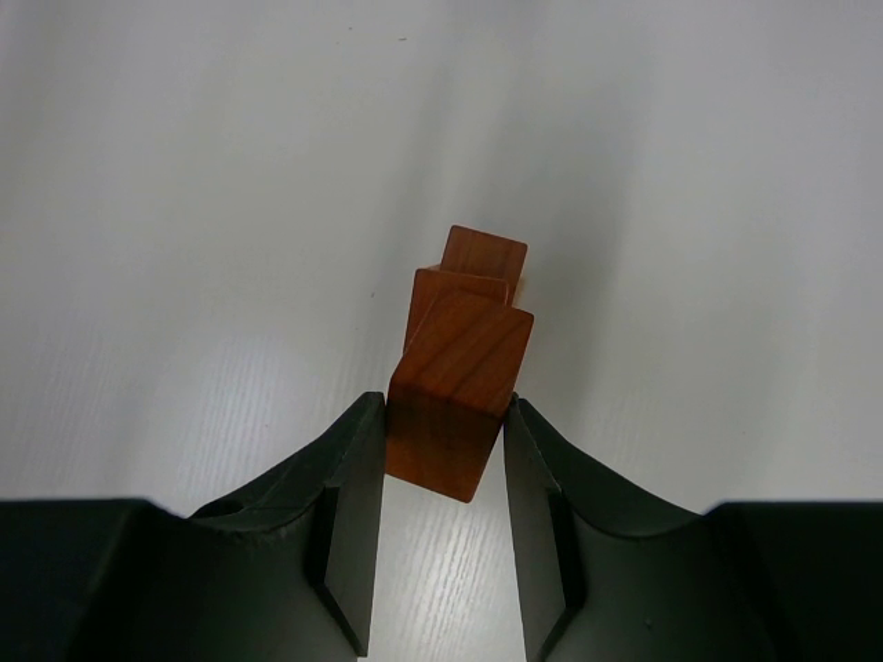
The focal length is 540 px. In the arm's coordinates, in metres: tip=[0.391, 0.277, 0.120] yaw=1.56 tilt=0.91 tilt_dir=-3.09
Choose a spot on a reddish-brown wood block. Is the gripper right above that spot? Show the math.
Reddish-brown wood block: pixel (479, 254)
Where the gripper would land: (441, 416)
Error right in the image ≈ 0.009 m
Error up in the image ≈ 0.054 m
Image right, in the arm's axes = (cos(yaw), sin(yaw)) = (cos(1.56), sin(1.56)) = (0.011, 1.000)
Image up, in the arm's axes = (-sin(yaw), cos(yaw)) = (-1.000, 0.011)
Move = error right · image right + error up · image up = 0.009 · (0.011, 1.000) + 0.054 · (-1.000, 0.011) = (-0.054, 0.010) m
New position = tip + move = (0.391, 0.277) + (-0.054, 0.010) = (0.337, 0.287) m
Distance to move = √((-0.054)² + 0.010²) = 0.055 m
Lined up (within 0.02 m)? 0.055 ≥ 0.02, so no
